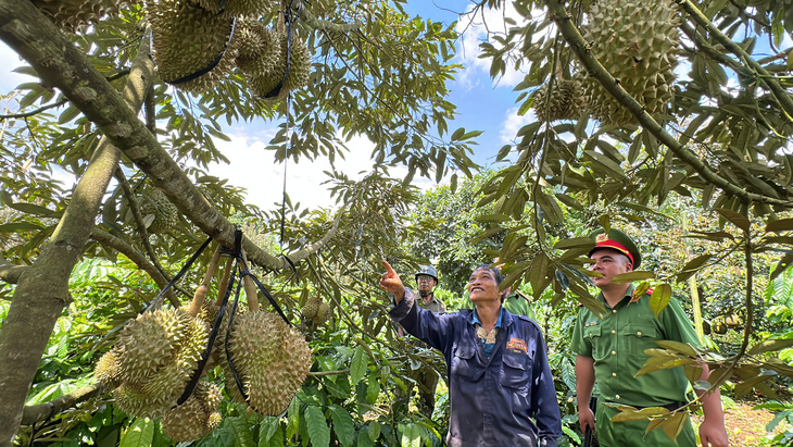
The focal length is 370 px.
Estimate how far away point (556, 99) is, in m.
1.350
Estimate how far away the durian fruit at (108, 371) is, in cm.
96.6
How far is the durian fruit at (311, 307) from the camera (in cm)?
238.7
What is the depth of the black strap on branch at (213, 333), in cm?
93.7
